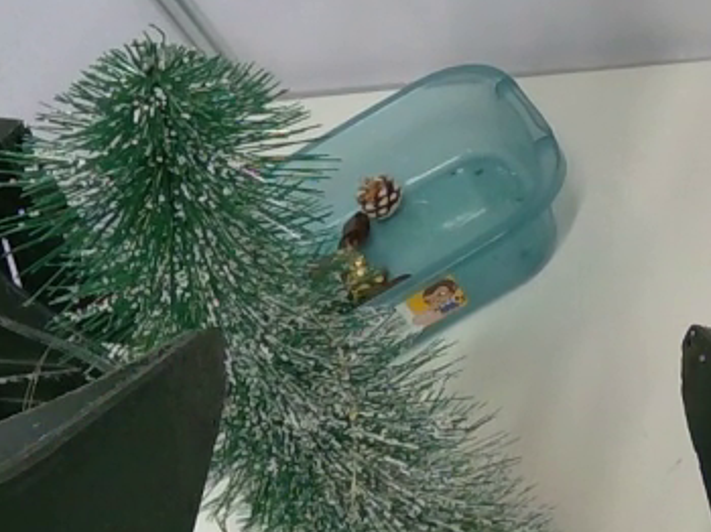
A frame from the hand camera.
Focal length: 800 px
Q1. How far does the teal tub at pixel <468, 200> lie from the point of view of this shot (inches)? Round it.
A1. I'd say 29 inches.

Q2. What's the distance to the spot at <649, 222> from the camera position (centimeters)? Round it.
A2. Roughly 60 centimeters from the viewpoint.

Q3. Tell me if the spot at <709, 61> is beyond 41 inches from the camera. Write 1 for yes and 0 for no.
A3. 0

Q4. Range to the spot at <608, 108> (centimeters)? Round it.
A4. I'd estimate 71 centimeters.

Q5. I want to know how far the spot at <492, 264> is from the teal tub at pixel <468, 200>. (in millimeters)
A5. 132 millimeters

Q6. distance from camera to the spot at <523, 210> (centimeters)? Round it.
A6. 58 centimeters, roughly.

